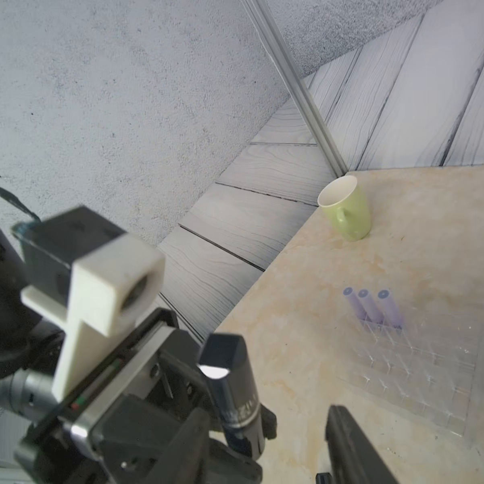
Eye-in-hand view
Depth-wise, along the approach, the organizer seen at (420,364) lies in front of the fingers by 18.2 cm.
Horizontally, the organizer seen at (420,364) is offset from the gripper to the right.
